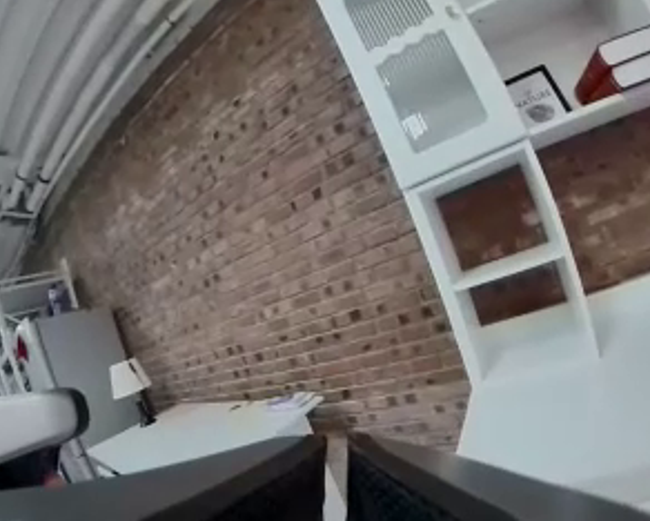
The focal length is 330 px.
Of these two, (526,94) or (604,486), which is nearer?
(604,486)

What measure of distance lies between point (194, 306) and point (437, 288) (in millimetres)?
1226

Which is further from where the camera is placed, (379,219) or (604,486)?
(379,219)

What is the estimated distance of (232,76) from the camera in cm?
139.0

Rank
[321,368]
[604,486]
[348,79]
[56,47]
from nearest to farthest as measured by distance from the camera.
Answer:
[604,486]
[348,79]
[321,368]
[56,47]

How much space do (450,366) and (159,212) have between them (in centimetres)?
162.8

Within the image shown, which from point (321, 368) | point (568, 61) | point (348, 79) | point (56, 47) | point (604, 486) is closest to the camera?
point (604, 486)

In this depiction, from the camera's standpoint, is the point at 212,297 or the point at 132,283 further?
the point at 132,283

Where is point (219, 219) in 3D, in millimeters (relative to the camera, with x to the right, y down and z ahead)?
(-487, -192, 1517)

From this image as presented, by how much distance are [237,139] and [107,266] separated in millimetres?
1459

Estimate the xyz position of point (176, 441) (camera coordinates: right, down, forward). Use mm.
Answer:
(-624, 751, 1238)

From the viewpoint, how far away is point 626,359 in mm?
527

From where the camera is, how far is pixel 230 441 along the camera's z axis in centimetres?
105.0

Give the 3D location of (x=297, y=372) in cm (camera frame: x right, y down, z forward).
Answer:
(-12.2, 48.3, 140.0)

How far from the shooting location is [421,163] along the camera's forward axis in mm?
728

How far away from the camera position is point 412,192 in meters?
0.759

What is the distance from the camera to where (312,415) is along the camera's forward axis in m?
1.389

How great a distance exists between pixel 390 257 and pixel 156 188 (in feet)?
4.447

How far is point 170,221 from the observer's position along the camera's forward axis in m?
1.706

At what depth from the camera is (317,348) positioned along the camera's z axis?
52.32 inches

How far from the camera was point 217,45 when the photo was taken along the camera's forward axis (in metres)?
1.420

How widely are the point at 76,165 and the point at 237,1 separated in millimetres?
1815

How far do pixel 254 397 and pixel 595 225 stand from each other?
1552 mm
